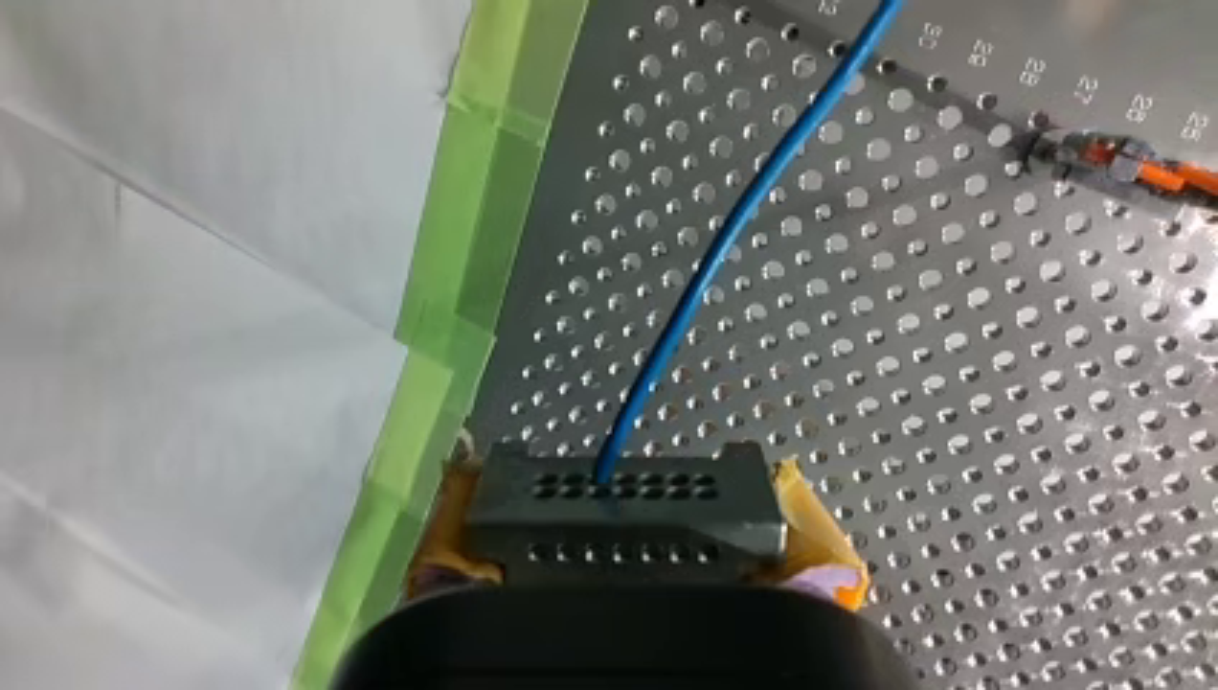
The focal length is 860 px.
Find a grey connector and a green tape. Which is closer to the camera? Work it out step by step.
Grey connector: pixel (627, 504), depth ≈ 11.6 cm
Green tape: pixel (475, 217), depth ≈ 40.5 cm
Depths: 11.6 < 40.5
Closer to the camera: grey connector
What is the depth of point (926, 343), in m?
0.362
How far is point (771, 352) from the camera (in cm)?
38.2
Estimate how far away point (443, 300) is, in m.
0.421
